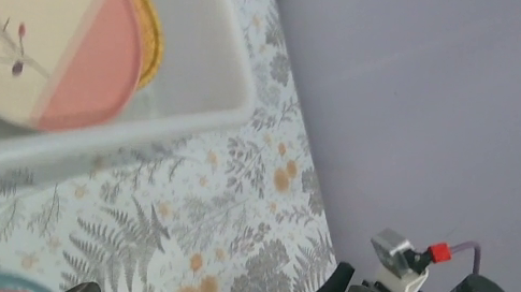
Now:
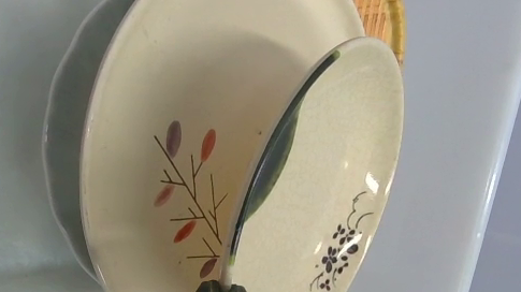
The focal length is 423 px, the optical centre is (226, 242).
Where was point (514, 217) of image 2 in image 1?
[339, 57]
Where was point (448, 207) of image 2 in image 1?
[209, 18]
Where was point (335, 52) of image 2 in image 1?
out of view
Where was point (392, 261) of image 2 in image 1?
[196, 75]
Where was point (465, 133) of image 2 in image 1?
out of view
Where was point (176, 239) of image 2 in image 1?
out of view
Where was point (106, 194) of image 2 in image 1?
out of view
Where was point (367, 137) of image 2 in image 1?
out of view
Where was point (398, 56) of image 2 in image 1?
out of view
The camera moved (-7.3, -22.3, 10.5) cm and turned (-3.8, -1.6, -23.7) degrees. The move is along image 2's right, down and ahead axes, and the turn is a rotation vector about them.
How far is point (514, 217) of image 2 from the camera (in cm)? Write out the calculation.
Same point in image 1: (339, 57)
Lens distortion: small
Without the rotation = (339, 57) rotated by (3.8, 1.6, 23.7) degrees = (428, 88)
Shift in y = 88 - 217 = -129 px
Pixels from centre = 88 - 242 = -154 px
Depth = (focal length * move down - pixels from centre * move ahead) / shift = (423 * (-22.3) - (-154) * 10.5) / (-129) = (-9432.9 - (-1617)) / (-129) = -7815.9 / (-129) = 60.6 cm
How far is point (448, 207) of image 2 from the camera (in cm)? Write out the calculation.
Same point in image 1: (209, 18)
Lens distortion: small
Without the rotation = (209, 18) rotated by (3.8, 1.6, 23.7) degrees = (321, -4)
Shift in y = -4 - 207 = -211 px
Pixels from centre = -4 - 242 = -246 px
Depth = (focal length * move down - pixels from centre * move ahead) / shift = (423 * (-22.3) - (-246) * 10.5) / (-211) = (-9432.9 - (-2583)) / (-211) = -6849.9 / (-211) = 32.5 cm
